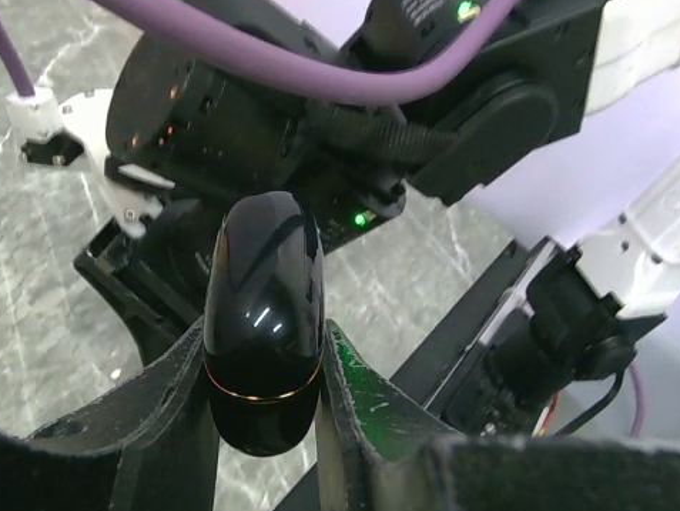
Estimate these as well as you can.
Query: Camera distance of the spot at pixel (166, 149)? Tell me briefly.
Result: It's roughly 17 centimetres from the lens.
Query: Camera distance of the spot at pixel (153, 296)? Tell me briefly.
Result: It's roughly 26 centimetres from the lens.
Query: Camera distance of the spot at pixel (331, 237)? Tell me briefly.
Result: It's roughly 24 centimetres from the lens.
Query: Camera distance of the spot at pixel (358, 420)? Tell me briefly.
Result: It's roughly 8 centimetres from the lens.
